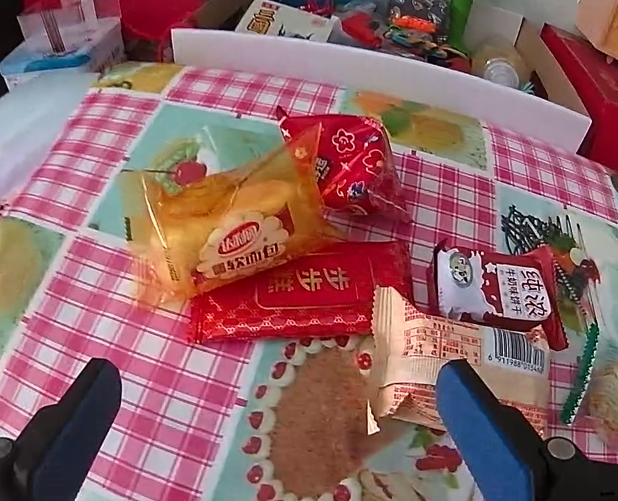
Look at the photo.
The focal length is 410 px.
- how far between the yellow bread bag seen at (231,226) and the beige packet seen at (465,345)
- 4.4 inches.
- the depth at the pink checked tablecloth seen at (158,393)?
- 6.9 inches.
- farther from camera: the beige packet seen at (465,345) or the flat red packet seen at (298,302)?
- The flat red packet.
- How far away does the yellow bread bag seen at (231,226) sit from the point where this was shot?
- 6.7 inches.
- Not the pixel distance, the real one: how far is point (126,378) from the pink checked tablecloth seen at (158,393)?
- 0.7 inches.
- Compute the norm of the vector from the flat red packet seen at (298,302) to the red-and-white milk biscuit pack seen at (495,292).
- 4.0 inches.
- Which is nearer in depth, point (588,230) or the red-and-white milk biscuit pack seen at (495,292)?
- The red-and-white milk biscuit pack seen at (495,292).
